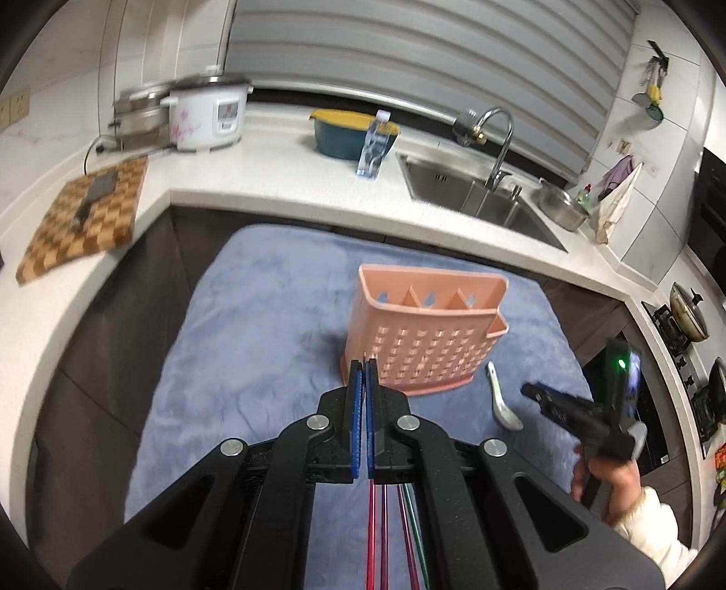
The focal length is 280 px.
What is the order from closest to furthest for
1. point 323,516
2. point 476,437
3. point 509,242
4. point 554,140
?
point 323,516, point 476,437, point 509,242, point 554,140

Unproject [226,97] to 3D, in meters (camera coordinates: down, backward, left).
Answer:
(-0.527, -0.540, 0.366)

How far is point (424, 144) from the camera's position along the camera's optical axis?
953 mm

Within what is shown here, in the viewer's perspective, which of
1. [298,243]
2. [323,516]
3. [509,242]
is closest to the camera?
[323,516]

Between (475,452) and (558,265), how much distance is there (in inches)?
30.91

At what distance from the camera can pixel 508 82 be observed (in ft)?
2.51

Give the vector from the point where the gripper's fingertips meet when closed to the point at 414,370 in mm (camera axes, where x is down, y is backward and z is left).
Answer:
(51, -176, -58)

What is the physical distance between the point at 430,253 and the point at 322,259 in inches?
10.13

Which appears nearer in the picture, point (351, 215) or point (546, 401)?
point (546, 401)

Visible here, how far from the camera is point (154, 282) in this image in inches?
19.99

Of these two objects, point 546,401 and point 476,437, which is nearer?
point 546,401

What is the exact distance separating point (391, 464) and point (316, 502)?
0.760 feet

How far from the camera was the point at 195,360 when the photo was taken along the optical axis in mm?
304

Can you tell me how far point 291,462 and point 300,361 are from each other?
28.8 centimetres

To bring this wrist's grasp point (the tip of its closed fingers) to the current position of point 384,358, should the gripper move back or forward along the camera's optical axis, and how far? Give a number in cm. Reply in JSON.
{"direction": "forward", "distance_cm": 15.5}

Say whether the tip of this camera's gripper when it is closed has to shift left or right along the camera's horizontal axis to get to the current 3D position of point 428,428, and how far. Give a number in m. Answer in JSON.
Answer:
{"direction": "right", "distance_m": 0.020}

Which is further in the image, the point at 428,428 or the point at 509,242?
the point at 509,242

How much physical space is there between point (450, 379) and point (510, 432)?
0.404 feet

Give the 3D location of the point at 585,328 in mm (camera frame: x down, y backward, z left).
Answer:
(138, -879, -915)

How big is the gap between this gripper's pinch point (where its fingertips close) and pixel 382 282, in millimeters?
173

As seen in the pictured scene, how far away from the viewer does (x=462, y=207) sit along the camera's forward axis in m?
1.05

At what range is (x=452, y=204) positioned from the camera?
1044 mm

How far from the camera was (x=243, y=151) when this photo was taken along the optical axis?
67.4 cm

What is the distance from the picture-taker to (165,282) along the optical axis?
559mm

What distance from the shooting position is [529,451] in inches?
11.71

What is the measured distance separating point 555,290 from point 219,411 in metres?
0.90

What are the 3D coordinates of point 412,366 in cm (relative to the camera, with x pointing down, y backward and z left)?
(8.0, -30.1, -5.5)
